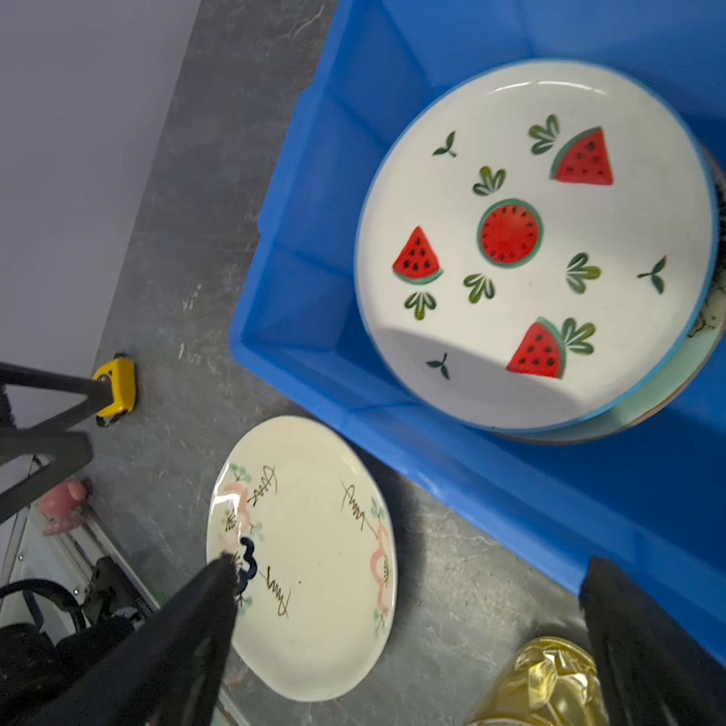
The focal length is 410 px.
Question: What lateral offset separates the watermelon-print plate at pixel x=537, y=248 from the gripper's fingertips in cm? Positive means right.
Answer: +7.9

Question: If the gripper moves 40 centimetres in the direction it points, is it still short of the watermelon-print plate at pixel x=537, y=248, or not? (yes/no)
Answer: No

